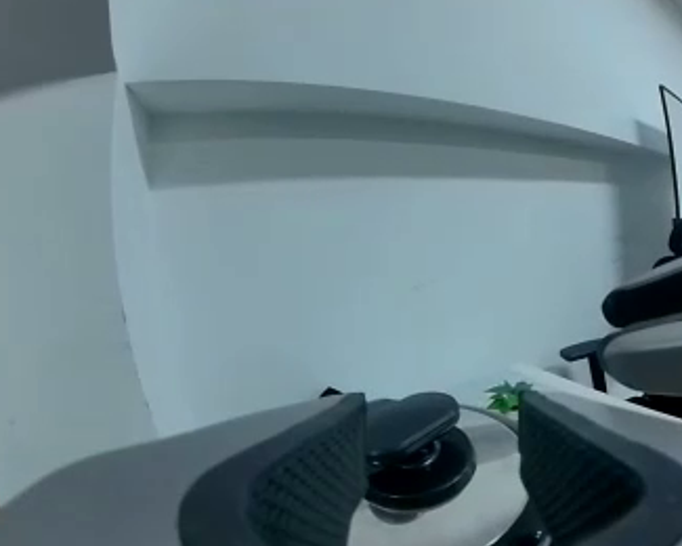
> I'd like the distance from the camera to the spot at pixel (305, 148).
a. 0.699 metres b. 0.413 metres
a. 0.699 metres
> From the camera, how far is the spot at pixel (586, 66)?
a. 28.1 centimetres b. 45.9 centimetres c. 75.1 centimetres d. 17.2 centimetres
c. 75.1 centimetres
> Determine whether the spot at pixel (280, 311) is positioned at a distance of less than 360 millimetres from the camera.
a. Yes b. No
b. No
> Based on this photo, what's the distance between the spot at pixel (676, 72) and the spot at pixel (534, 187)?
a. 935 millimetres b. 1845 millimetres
b. 1845 millimetres
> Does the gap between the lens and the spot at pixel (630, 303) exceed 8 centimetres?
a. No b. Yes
b. Yes
